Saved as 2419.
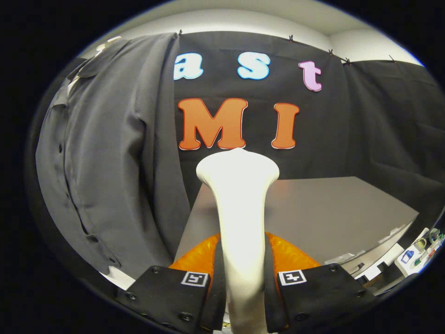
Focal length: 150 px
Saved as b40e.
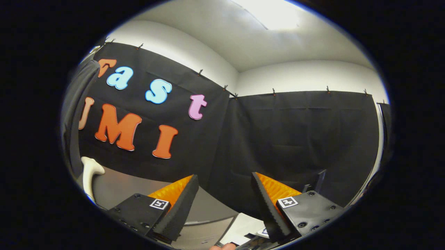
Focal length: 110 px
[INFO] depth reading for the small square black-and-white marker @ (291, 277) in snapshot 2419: 5 cm
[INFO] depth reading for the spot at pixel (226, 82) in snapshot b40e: 223 cm
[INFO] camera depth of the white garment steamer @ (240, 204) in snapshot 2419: 12 cm
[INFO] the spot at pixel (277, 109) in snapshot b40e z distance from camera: 110 cm
